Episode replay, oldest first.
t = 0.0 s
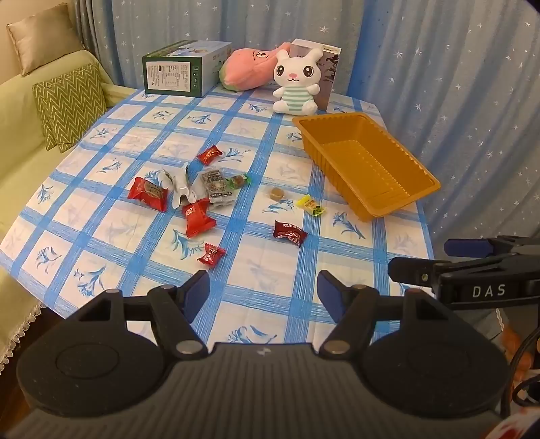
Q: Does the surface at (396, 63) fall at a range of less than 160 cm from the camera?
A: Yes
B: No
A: A
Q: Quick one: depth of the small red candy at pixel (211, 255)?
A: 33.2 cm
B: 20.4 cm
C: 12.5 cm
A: A
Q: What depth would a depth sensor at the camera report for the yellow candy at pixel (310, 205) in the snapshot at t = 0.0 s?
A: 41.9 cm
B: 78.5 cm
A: A
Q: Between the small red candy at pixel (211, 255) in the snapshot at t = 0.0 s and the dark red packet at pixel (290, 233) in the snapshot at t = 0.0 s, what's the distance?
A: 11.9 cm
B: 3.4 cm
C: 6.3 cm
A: A
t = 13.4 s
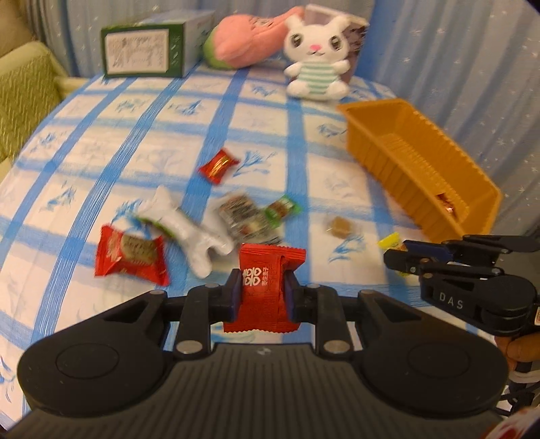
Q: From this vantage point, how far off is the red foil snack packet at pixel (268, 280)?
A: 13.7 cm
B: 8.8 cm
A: A
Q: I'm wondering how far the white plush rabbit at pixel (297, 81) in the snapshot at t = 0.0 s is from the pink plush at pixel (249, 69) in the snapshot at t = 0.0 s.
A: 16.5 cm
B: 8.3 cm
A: A
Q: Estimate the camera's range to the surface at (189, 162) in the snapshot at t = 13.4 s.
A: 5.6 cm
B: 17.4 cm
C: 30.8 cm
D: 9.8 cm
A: C
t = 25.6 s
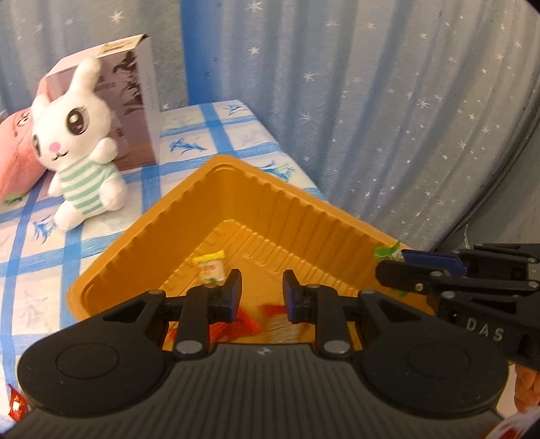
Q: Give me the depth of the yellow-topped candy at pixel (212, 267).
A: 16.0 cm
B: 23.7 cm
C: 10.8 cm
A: B
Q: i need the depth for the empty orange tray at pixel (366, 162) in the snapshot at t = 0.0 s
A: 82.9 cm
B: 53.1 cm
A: B
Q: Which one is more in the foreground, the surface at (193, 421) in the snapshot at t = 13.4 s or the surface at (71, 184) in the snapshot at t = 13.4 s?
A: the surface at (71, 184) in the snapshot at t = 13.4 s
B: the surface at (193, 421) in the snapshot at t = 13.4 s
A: B
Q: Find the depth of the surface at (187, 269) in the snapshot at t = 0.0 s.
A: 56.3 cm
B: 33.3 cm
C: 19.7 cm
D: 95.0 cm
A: B
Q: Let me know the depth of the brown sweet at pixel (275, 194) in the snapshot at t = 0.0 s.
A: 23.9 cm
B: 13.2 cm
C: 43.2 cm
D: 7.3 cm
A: C
